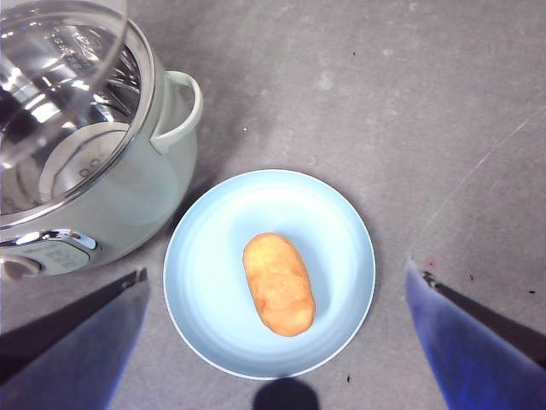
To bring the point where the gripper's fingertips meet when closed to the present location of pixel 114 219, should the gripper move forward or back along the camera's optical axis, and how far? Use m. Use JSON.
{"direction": "forward", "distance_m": 0.193}

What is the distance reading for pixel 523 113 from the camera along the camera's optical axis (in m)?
0.426

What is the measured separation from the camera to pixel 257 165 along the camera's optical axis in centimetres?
43.3

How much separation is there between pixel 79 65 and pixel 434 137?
1.262 ft

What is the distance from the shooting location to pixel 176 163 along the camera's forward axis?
0.357 metres

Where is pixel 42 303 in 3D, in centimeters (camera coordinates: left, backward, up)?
(24.0, -39.0, -10.1)

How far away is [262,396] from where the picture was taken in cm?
34.2

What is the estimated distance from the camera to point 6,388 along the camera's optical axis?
0.201 ft

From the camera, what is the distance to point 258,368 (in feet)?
1.105

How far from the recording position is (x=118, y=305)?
0.098 metres

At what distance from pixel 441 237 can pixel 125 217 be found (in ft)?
0.976

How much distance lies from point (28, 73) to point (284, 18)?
0.313 metres

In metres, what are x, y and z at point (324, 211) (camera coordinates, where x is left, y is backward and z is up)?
(-0.046, -0.393, -0.008)

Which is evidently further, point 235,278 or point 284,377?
point 235,278

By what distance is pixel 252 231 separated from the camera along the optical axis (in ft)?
1.305

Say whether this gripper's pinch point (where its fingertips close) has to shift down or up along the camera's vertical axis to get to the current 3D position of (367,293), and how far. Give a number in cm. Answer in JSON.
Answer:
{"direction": "down", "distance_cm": 5.5}

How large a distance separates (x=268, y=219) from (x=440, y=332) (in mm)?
307

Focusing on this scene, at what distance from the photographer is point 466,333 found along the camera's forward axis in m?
0.090

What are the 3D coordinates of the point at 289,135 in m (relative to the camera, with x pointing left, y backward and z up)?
(-0.011, -0.444, 0.079)

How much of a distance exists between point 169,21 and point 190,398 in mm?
471

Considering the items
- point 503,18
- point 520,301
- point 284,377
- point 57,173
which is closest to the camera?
point 284,377

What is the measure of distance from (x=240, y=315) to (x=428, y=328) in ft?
0.925

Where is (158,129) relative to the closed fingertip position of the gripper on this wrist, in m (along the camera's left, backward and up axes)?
(0.100, -0.184, 0.087)

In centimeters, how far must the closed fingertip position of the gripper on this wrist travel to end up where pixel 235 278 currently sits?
25.5

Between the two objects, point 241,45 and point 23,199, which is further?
point 241,45

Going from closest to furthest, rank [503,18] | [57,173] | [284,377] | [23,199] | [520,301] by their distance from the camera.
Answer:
[284,377]
[520,301]
[23,199]
[57,173]
[503,18]

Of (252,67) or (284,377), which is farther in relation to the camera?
(252,67)
